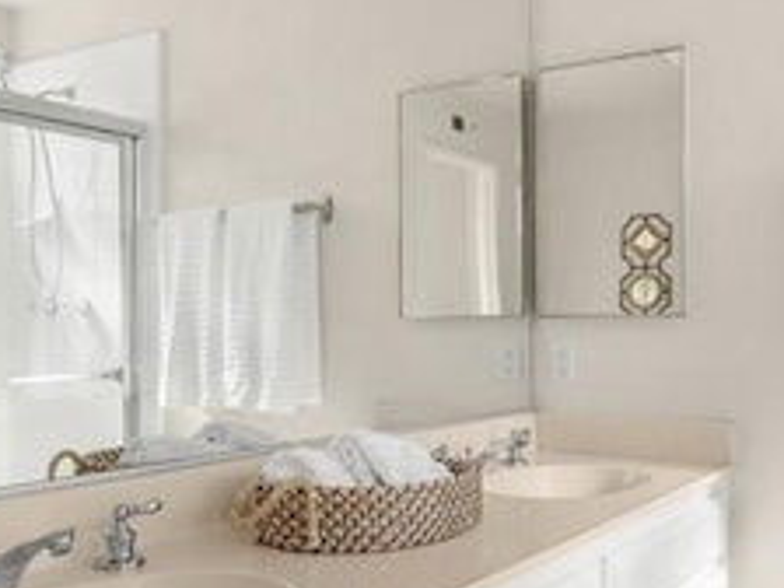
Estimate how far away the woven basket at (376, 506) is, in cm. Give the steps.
Edges: (243, 525), (484, 496)
True size ~ 35.5 cm
Size in pixels = sqrt((484 - 243)**2 + (525 - 496)**2) = 243 px
Focal length ~ 880 px
Depth = focal length * true size / size in pixels = 880 * 35.5 / 243 = 128.6 cm
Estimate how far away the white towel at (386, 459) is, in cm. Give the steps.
Edges: (339, 453), (448, 468)
True size ~ 17.7 cm
Size in pixels = sqrt((448 - 339)**2 + (468 - 453)**2) = 110 px
Depth = focal length * true size / size in pixels = 880 * 17.7 / 110 = 141.6 cm
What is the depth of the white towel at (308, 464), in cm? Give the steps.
Edges: (260, 473), (353, 473)
True size ~ 14.3 cm
Size in pixels = 353 - 260 = 93 px
Depth = focal length * true size / size in pixels = 880 * 14.3 / 93 = 135.3 cm
